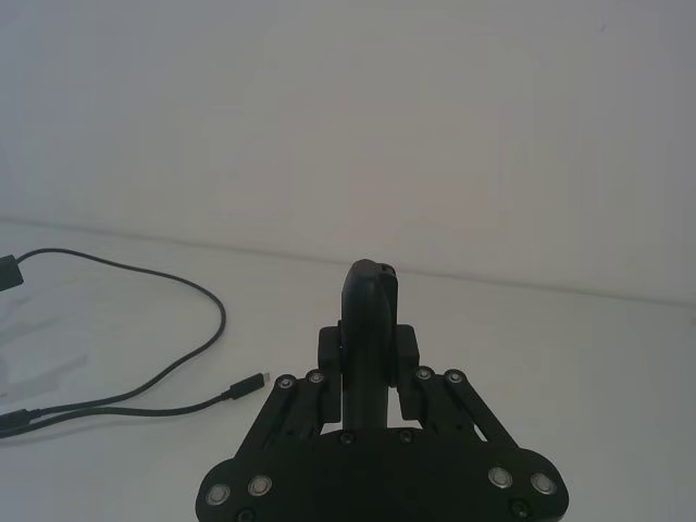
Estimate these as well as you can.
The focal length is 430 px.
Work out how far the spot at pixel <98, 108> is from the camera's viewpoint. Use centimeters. 60.9 cm
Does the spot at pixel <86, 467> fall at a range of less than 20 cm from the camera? No
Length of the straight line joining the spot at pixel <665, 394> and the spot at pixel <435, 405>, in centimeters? 37.1 cm
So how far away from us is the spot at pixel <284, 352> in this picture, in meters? 0.426 m
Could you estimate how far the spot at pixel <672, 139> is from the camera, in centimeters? 46.5 cm
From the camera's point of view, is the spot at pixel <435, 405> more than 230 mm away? No
